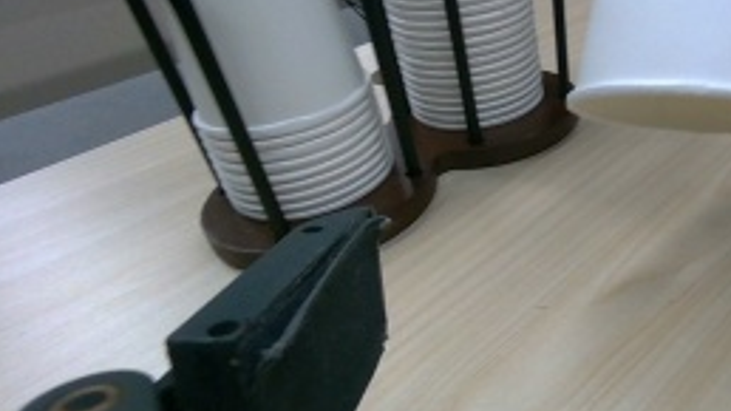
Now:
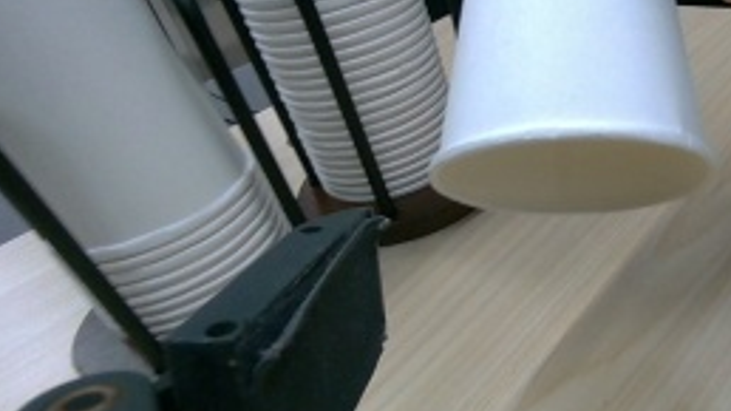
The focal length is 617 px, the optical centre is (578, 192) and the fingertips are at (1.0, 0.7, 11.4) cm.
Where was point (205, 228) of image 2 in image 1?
[329, 124]
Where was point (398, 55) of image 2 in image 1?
out of view
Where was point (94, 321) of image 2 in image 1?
[220, 203]
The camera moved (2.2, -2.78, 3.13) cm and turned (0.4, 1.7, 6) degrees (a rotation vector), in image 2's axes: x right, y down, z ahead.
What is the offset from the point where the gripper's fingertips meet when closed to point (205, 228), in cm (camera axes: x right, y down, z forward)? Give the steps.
Match in image 1: (329, 124)
Lens distortion: small
Corrected for the turn = (329, 124) rotated by (-0.4, -1.7, -6) degrees = (302, 155)
Shift in x = 302 - 205 = 97 px
Pixels from centre = 302 - 578 = -276 px
Depth = (focal length × move right - pixels from centre × move ahead) / shift = (617 × 2.2 - (-276) × 3.13) / 97 = (1357.4 - (-863.88)) / 97 = 2221.28 / 97 = 22.9 cm
Right of the camera ≈ -14.0 cm
Down from the camera ≈ 1.3 cm
From the fingertips = (right, down, depth) - fingertips = (-14.0, 1.3, 22.9) - (1.0, 0.7, 11.4) = (-15.0, 0.6, 11.5) cm
Would the fingertips close on that exact spot? no
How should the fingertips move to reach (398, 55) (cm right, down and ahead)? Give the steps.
Match in image 1: out of view, so can't triangulate
Depth by eye ≈ 26.4 cm
Right of the camera = (x - centre x) × depth / focal length = (398 - 578) × 26.4 / 617 = -7.7 cm
Down from the camera = (y - centre y) × depth / focal length = (55 - 192) × 26.4 / 617 = -5.9 cm
From the fingertips = (right, down, depth) - fingertips = (-7.7, -5.9, 26.4) - (1.0, 0.7, 11.4) = (-8.7, -6.6, 15.0) cm
Would the fingertips close on that exact spot? no
